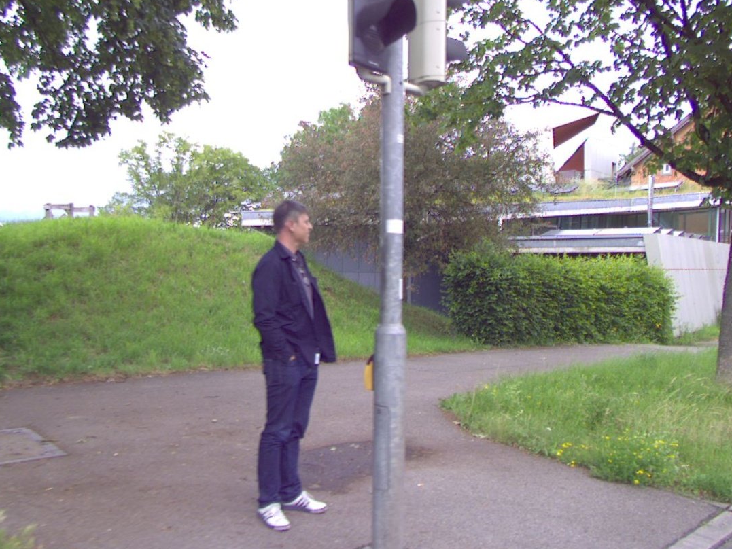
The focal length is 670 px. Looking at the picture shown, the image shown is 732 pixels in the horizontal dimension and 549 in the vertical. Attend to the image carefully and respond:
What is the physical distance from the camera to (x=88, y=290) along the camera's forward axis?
10327 millimetres

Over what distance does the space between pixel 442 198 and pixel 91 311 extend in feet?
24.4

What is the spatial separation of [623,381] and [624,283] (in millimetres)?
9657

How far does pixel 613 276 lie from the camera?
17.0m

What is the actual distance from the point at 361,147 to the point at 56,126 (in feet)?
21.9

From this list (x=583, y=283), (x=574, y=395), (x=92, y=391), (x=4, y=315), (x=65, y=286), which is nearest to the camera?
(x=92, y=391)

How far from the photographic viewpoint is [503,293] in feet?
46.2

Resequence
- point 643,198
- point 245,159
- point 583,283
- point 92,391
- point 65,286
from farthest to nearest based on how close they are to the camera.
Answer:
1. point 245,159
2. point 643,198
3. point 583,283
4. point 65,286
5. point 92,391

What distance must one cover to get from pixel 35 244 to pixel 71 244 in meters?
0.64

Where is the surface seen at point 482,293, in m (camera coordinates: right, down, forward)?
(2.34, 0.37, 14.06)

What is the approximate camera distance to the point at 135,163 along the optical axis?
5173 centimetres

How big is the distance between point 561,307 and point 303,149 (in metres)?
7.12

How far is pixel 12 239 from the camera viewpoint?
36.0 feet

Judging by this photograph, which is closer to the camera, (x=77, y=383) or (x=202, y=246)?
(x=77, y=383)

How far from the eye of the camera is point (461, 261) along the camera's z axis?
14.4 metres

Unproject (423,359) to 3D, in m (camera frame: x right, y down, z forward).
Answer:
(0.89, 1.31, 10.92)

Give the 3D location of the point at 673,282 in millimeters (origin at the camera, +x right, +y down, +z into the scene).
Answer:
(8705, 224, 20355)

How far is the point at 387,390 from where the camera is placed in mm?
8018

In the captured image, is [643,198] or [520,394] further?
[643,198]

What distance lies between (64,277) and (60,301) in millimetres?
811

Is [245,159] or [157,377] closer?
[157,377]

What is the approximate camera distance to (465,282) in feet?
47.8

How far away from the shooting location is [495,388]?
7.31 m
